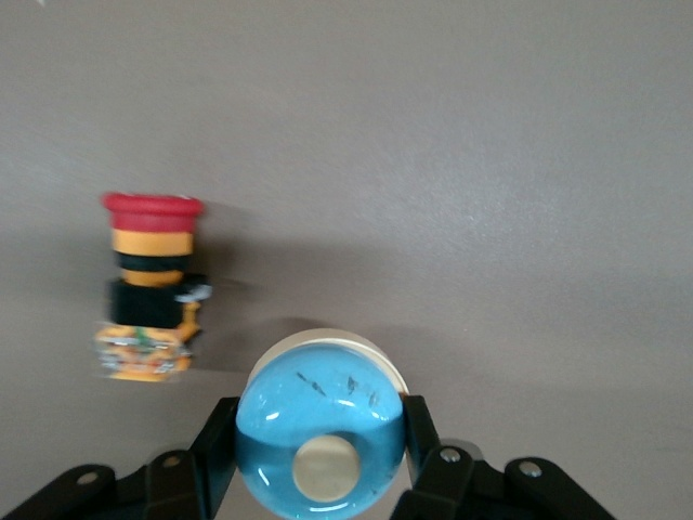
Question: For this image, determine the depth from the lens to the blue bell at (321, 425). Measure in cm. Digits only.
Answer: 12.3

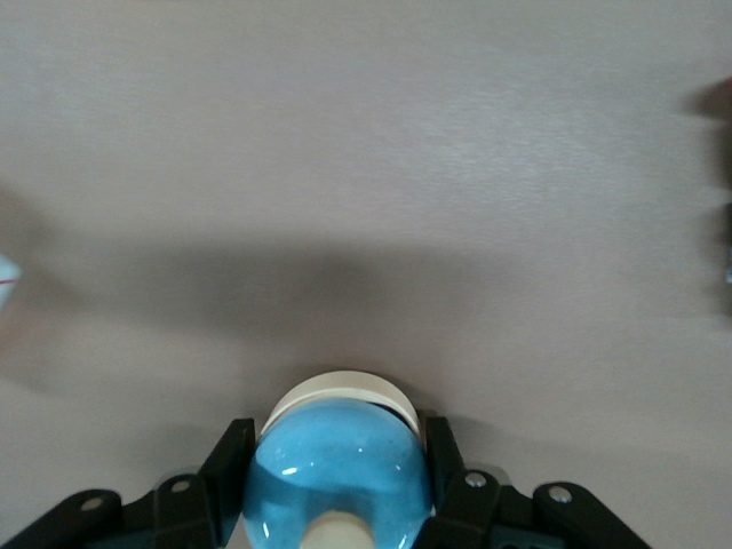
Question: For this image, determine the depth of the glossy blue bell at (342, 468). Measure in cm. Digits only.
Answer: 11.6

